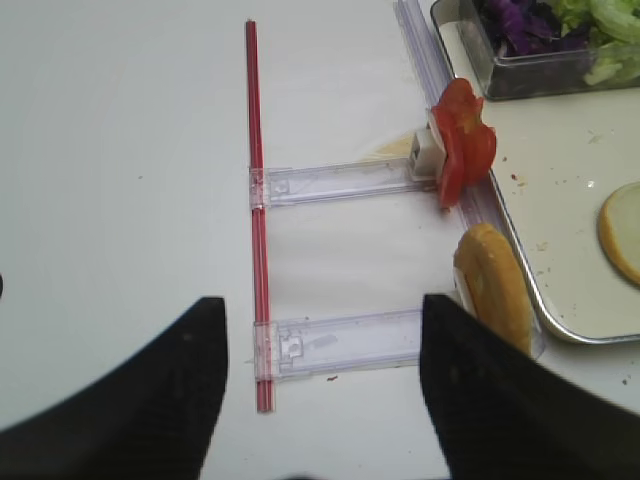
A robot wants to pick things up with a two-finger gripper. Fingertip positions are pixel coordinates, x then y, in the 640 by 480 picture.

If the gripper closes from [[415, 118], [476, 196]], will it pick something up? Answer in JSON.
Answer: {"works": true}

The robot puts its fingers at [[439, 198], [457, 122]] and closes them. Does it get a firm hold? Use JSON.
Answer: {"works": false, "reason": "finger_hits_object"}

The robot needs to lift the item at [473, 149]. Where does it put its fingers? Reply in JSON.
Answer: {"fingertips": [[390, 147], [500, 145]]}

